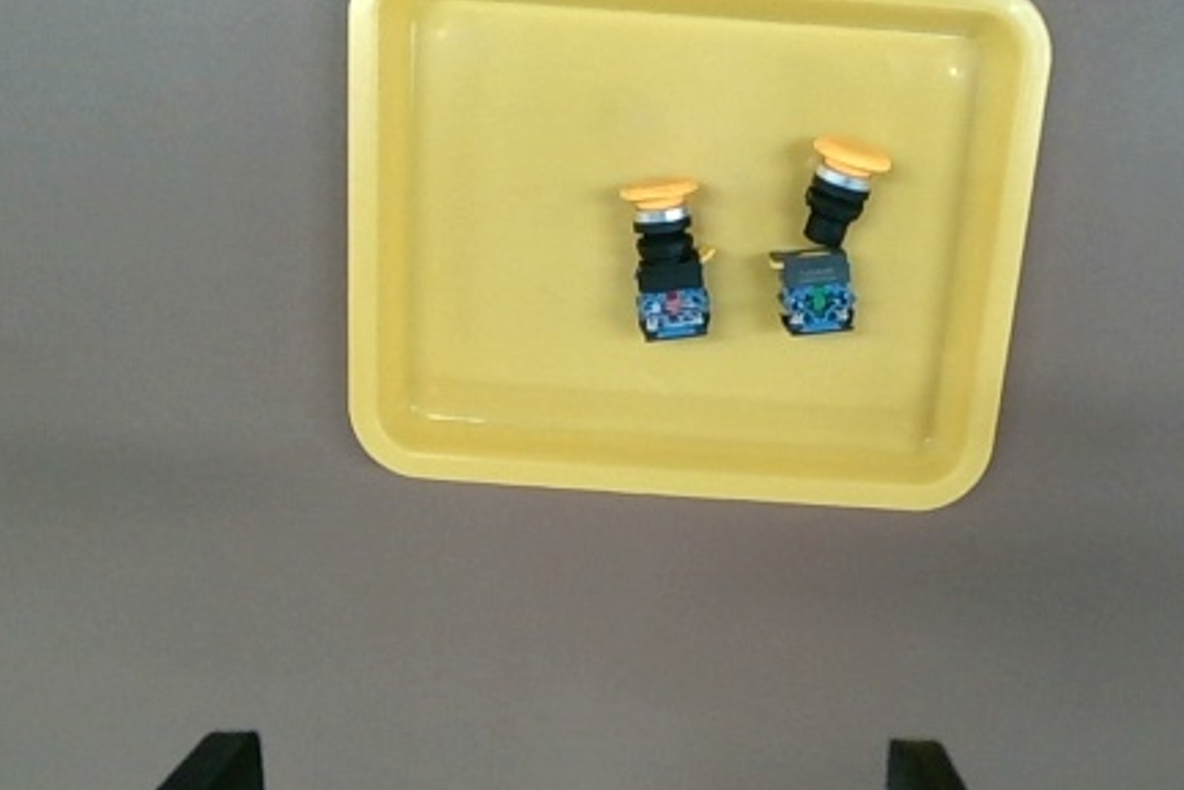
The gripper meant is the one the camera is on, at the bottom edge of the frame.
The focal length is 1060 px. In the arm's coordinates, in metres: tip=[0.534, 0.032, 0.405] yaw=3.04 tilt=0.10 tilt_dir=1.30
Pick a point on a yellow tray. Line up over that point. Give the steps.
Yellow tray: pixel (530, 80)
Going straight down, the gripper lands at: (639, 335)
Error right in the picture: about -0.052 m
Error up in the picture: about 0.125 m
Picture right, in the arm's axes = (cos(yaw), sin(yaw)) = (cos(3.04), sin(3.04)) = (-0.995, 0.101)
Picture up, in the arm's axes = (-sin(yaw), cos(yaw)) = (-0.101, -0.995)
Move = error right * picture right + error up * picture up = -0.052 * (-0.995, 0.101) + 0.125 * (-0.101, -0.995) = (0.039, -0.130) m
New position = tip + move = (0.534, 0.032) + (0.039, -0.130) = (0.573, -0.098) m
Distance to move = sqrt(0.039^2 + (-0.130)^2) = 0.136 m
Lined up already (within 0.02 m)? 0.136 >= 0.02, so no
